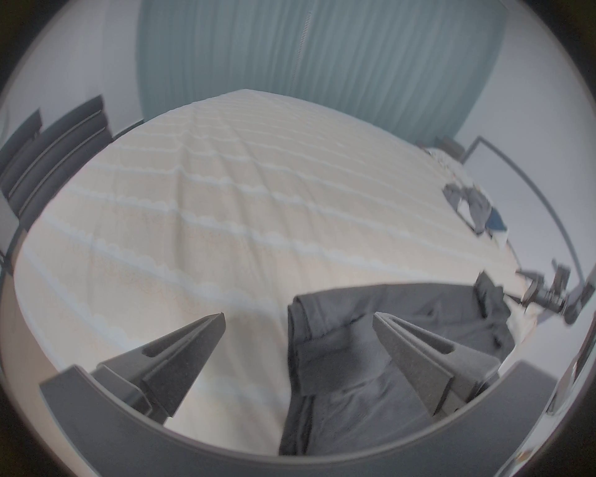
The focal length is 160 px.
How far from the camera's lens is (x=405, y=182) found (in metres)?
0.41

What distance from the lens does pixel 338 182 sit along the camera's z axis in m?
0.30

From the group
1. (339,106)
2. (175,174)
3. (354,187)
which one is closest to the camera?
(175,174)

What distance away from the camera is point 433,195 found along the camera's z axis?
44.6 centimetres

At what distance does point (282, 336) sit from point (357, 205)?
0.24m

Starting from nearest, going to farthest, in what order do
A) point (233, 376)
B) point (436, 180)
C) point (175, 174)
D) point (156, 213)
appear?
point (233, 376), point (156, 213), point (175, 174), point (436, 180)

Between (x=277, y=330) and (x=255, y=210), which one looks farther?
(x=255, y=210)

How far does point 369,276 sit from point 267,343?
0.14 m

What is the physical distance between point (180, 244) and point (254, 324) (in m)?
0.11

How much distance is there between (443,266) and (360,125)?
89.6 cm

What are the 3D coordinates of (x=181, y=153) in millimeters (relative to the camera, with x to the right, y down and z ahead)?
(-218, -161, 242)

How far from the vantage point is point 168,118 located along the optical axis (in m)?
0.35

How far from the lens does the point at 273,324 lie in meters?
0.13

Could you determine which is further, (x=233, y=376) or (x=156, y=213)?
(x=156, y=213)

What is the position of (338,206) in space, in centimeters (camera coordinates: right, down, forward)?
(6.8, -5.4, 25.7)

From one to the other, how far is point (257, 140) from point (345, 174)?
0.21m

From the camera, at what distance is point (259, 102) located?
0.61 metres

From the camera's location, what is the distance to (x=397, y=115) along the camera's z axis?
1101 mm

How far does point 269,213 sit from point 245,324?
13.6 centimetres

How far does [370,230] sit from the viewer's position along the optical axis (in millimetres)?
241

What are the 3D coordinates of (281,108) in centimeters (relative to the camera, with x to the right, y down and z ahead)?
(-6.8, -57.5, 58.9)

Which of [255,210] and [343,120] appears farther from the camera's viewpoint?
[343,120]

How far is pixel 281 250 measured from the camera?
0.600 ft
